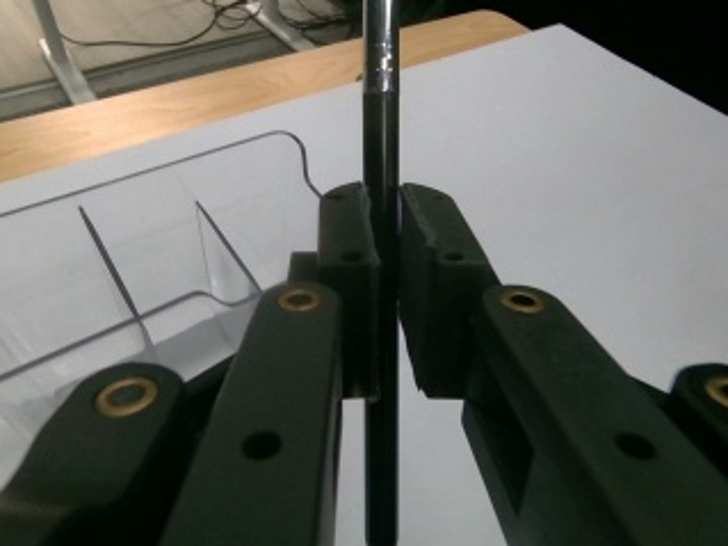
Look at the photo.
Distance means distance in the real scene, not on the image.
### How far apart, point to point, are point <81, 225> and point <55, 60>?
My estimate is 1612 millimetres.

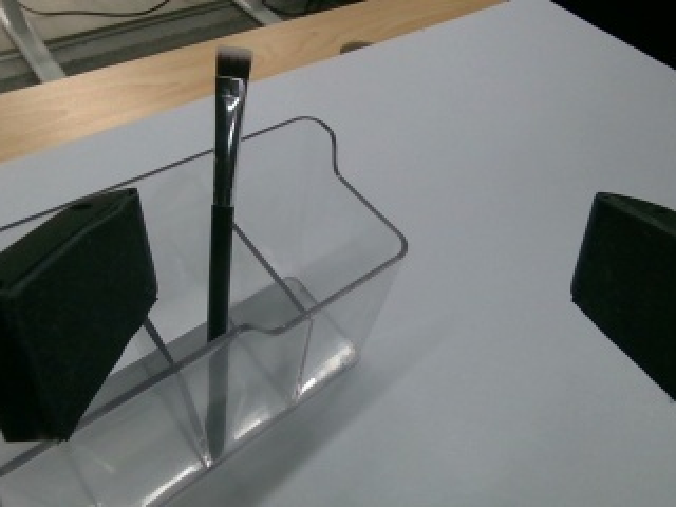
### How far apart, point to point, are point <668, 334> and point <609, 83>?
My estimate is 440 millimetres.

